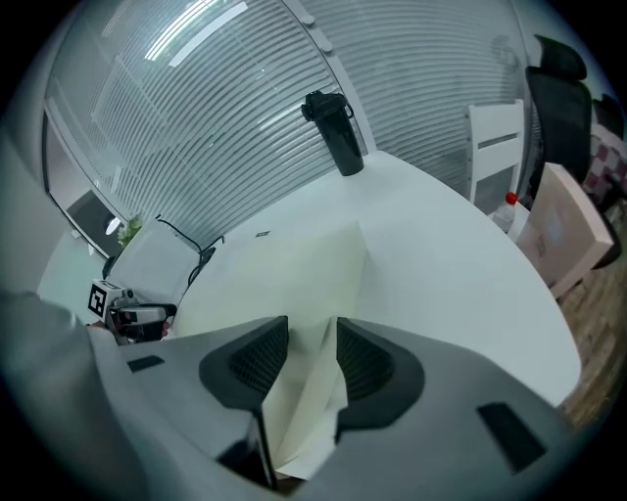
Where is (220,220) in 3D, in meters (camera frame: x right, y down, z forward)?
(-0.380, -0.112, 0.541)

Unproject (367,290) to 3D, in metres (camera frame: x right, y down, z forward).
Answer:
(0.062, 0.049, 0.163)

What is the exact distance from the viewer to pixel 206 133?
0.33 meters

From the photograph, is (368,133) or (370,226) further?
(368,133)

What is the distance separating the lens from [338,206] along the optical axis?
29.7 centimetres

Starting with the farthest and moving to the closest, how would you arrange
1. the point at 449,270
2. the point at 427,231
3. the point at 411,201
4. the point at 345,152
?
the point at 345,152 → the point at 411,201 → the point at 427,231 → the point at 449,270

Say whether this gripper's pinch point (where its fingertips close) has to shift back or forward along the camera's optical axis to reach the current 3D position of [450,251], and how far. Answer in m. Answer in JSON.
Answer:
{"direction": "forward", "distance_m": 0.030}

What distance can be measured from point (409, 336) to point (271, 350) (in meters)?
0.09

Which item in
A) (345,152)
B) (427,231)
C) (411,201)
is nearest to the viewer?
(427,231)

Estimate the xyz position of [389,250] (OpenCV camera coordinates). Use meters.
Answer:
(0.098, 0.003, 0.181)

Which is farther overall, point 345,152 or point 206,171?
point 206,171

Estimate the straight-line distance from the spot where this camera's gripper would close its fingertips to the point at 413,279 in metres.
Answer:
0.12

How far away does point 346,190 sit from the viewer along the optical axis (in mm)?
324

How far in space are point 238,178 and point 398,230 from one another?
1.626ft

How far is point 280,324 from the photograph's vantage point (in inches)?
3.86

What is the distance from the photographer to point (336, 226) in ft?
0.86

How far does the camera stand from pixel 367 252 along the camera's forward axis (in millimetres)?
195

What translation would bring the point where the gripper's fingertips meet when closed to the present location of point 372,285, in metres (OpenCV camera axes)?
(0.075, -0.010, 0.057)

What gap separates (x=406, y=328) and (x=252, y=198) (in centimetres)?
54.9

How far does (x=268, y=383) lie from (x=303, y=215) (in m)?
0.31

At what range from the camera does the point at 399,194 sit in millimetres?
235

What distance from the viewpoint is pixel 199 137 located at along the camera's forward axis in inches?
12.95

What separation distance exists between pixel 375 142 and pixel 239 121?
0.42 metres

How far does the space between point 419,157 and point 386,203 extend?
39.7 centimetres

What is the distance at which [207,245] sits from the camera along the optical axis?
617 millimetres

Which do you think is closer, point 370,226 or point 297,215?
point 370,226

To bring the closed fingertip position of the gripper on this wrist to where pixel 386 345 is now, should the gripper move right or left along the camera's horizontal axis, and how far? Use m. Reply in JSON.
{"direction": "right", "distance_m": 0.043}
